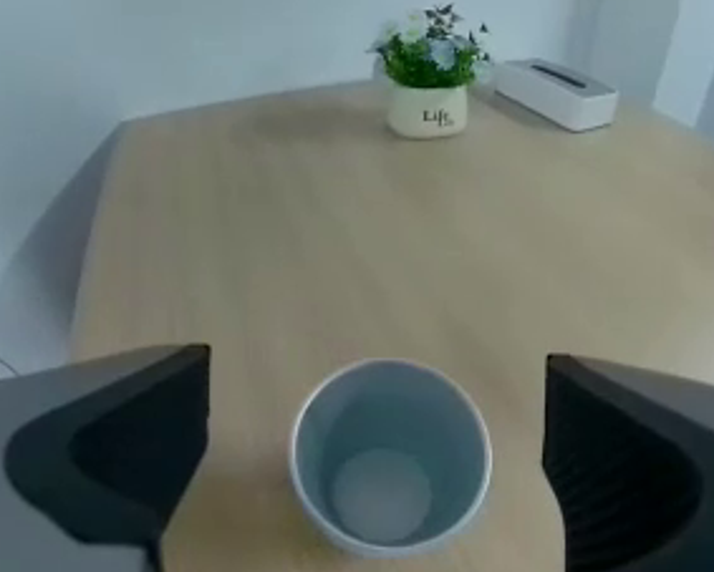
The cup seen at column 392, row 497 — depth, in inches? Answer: 8.6 in
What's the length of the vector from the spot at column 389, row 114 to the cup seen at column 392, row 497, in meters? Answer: 0.499 m
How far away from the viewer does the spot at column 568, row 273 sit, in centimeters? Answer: 35.2 cm
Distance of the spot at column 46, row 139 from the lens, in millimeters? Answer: 583 mm
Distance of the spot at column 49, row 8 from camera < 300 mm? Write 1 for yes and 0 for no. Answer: 0
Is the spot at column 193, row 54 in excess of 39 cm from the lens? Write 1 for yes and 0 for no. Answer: 1
